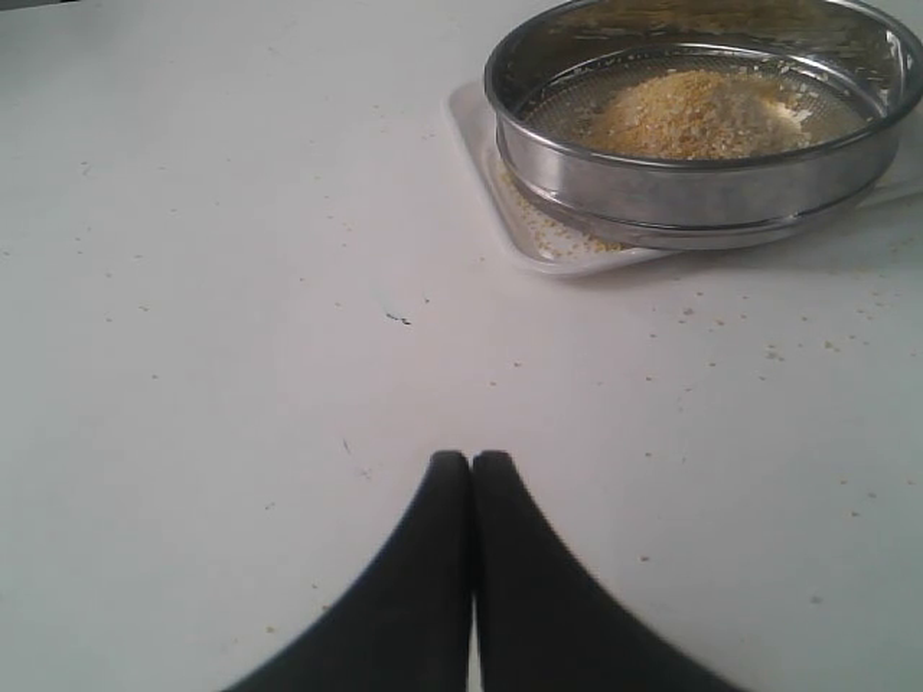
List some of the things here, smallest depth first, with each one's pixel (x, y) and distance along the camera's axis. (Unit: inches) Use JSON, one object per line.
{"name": "white plastic tray", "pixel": [532, 240], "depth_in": 14.0}
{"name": "brown granular material pile", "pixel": [690, 114], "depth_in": 14.2}

